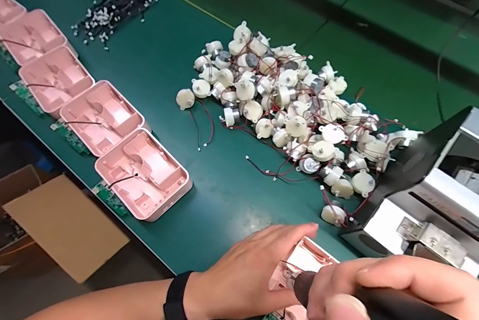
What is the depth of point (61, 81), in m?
0.43
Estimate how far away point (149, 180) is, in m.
0.36
